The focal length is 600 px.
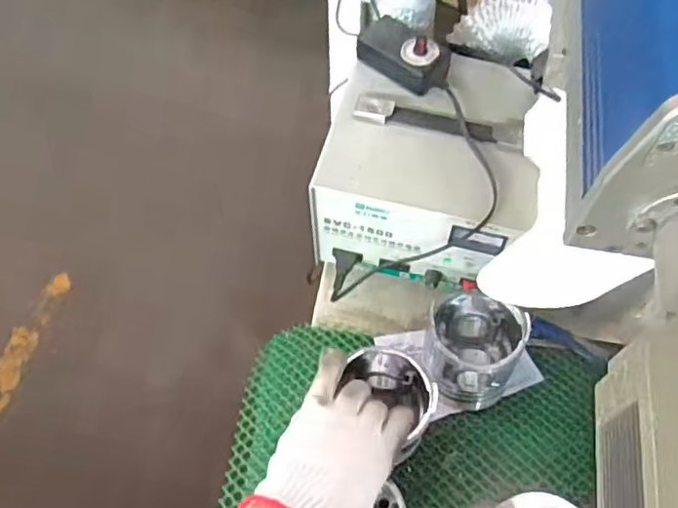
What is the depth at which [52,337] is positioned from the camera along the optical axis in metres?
1.390

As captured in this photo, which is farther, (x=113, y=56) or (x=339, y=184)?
(x=113, y=56)

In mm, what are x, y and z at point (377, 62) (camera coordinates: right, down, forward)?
(38, -190, 600)

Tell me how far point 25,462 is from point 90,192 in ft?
3.013

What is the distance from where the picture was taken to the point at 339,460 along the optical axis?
0.420m

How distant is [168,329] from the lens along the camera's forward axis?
136.9 centimetres

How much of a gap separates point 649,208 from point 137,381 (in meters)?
1.277

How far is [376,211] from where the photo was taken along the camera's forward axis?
561 mm

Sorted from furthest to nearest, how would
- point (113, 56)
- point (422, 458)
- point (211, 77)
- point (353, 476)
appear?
point (211, 77)
point (113, 56)
point (422, 458)
point (353, 476)

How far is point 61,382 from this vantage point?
134.1 cm

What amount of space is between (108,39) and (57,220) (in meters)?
0.605

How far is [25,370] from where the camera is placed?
1.350 meters

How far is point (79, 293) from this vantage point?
4.746 ft

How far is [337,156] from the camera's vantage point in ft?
1.814

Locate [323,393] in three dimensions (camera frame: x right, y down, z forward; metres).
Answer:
(-0.012, 0.107, 0.460)

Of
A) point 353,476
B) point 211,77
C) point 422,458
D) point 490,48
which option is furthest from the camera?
point 211,77

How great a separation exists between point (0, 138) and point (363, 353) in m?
1.599

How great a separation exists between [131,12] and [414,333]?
176.0 cm

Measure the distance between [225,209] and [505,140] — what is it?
881mm

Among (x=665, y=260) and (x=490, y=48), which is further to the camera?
(x=490, y=48)

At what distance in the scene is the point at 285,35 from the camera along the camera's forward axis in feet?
7.200

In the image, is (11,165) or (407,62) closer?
(407,62)

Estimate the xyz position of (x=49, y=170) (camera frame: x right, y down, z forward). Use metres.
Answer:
(-0.857, -0.248, 1.835)
